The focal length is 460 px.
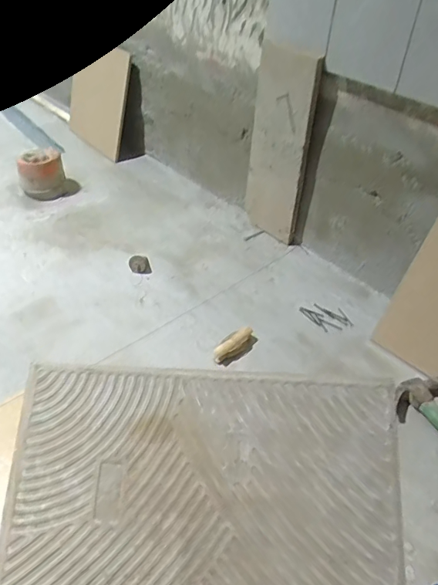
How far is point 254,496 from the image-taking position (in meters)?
0.345

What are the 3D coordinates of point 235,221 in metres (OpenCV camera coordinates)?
(0.043, -0.183, 1.191)

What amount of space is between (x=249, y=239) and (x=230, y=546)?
33.92 inches

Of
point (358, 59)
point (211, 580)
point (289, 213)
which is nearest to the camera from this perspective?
point (211, 580)

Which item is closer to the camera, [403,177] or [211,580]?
[211,580]

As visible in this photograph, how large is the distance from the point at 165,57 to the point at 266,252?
55.3cm

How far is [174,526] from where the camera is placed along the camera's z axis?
0.344 m

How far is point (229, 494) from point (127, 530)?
0.265 feet

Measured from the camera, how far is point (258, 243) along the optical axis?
1115 millimetres

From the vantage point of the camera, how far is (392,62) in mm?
774

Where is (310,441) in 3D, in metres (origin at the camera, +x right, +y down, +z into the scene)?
(0.070, 0.113, 0.353)

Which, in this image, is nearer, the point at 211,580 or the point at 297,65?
the point at 211,580

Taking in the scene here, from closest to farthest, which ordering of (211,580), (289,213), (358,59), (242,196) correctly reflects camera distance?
(211,580) < (358,59) < (289,213) < (242,196)

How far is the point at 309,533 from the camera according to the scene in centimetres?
33.4

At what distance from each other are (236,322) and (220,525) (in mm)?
573

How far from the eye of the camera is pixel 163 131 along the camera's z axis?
4.216ft

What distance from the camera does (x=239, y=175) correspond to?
3.713ft

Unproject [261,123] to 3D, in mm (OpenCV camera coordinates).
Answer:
(89, -359, 984)

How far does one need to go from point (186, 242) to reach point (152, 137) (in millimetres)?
404

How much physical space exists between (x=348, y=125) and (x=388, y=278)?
1.020 ft

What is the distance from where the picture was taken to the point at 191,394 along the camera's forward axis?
373mm

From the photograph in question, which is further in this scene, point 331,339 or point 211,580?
point 331,339

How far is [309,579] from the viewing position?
1.067 feet
